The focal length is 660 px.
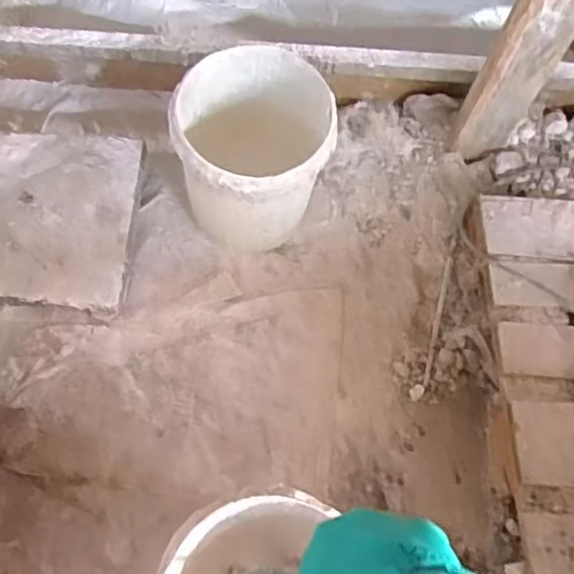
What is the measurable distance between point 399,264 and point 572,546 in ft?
2.023

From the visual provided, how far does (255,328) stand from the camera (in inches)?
57.11

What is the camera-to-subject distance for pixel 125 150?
144.1 cm

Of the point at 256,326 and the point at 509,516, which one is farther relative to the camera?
the point at 256,326

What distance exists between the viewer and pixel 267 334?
1.444 metres

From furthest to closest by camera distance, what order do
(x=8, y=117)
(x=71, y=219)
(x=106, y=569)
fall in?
(x=8, y=117), (x=71, y=219), (x=106, y=569)

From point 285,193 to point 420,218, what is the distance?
0.460m

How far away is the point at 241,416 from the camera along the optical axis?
1.364 m

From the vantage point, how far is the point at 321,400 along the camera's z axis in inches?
54.38

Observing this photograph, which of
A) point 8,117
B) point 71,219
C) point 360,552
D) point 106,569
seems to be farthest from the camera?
point 8,117

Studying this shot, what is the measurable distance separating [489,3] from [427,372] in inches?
44.15

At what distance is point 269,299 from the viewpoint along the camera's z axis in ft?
4.878

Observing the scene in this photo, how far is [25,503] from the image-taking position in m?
1.284

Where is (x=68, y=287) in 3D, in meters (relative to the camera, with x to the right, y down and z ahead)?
(-0.456, -0.001, 1.346)

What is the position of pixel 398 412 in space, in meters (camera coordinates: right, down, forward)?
(0.218, 0.245, 1.397)

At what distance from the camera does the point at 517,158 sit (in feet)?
5.032

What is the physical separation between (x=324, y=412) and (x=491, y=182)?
0.653m

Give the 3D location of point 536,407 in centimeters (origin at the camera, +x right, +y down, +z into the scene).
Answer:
(44.9, 21.3, 129.2)

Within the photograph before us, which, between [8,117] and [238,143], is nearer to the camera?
[238,143]

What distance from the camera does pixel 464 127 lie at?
1492 millimetres

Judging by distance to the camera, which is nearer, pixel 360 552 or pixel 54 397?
pixel 360 552

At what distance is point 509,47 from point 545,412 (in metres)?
0.677

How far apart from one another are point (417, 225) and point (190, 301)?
1.800ft
